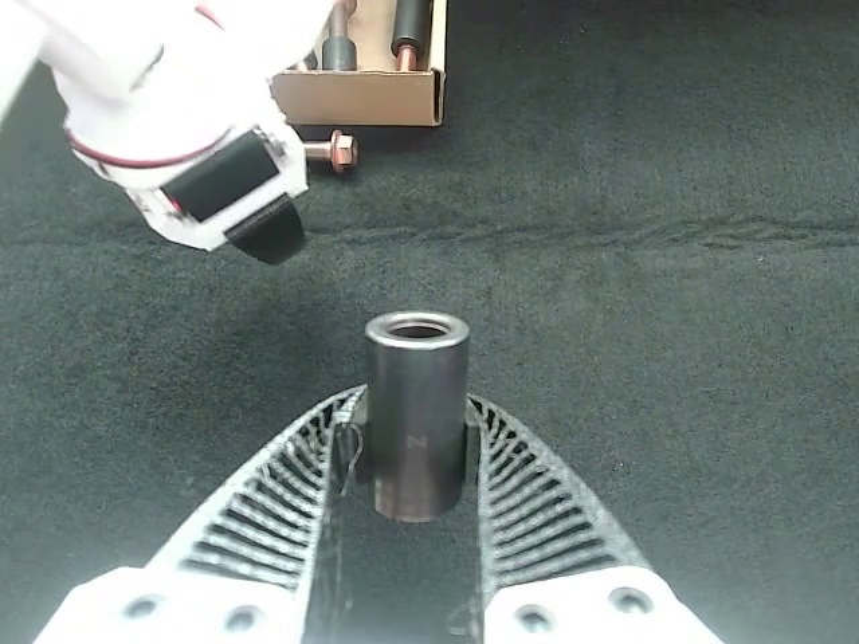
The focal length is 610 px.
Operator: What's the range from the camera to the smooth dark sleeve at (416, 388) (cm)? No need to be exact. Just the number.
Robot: 11
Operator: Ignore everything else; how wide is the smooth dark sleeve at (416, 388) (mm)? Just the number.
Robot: 19
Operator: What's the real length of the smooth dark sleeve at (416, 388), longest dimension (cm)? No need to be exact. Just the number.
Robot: 4
